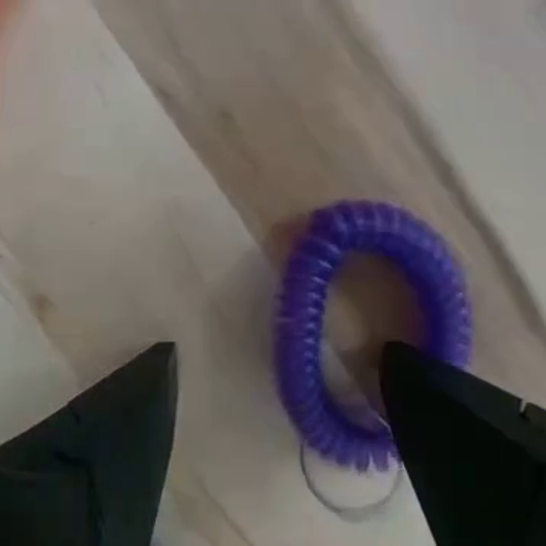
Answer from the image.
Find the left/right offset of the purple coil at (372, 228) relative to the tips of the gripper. right: 0.6 inches
